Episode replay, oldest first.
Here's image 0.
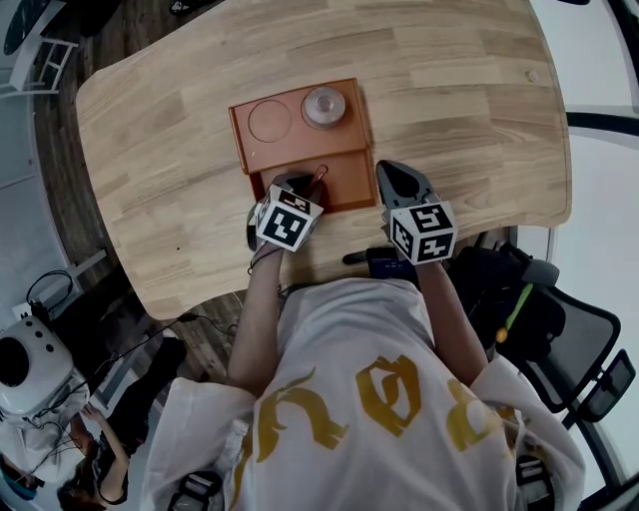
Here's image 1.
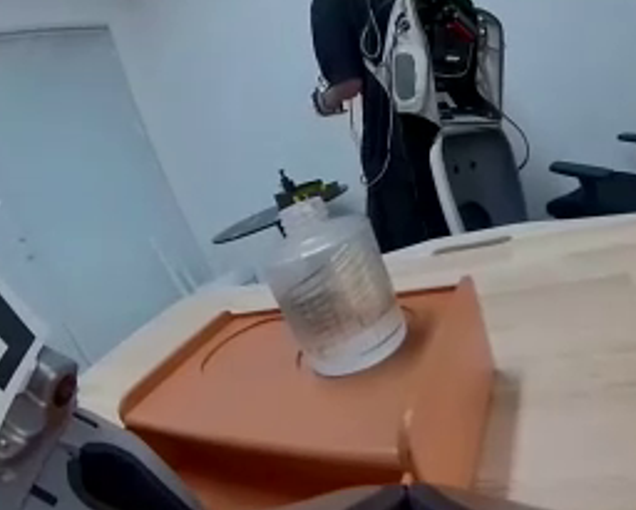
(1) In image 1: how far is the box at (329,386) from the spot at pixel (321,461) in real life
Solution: They're about 5.2 centimeters apart.
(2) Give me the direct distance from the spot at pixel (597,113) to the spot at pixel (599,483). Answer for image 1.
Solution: The distance is about 194.2 centimeters.
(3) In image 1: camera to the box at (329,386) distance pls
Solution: About 20.3 centimeters.
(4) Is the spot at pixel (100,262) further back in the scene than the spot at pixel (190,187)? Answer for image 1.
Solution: no
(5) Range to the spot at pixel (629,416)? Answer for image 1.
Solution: Looks like 15.5 centimeters.
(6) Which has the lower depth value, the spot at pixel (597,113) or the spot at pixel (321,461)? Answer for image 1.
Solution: Going with the spot at pixel (321,461).
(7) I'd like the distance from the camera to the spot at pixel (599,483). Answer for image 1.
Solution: It's about 13.2 centimeters away.
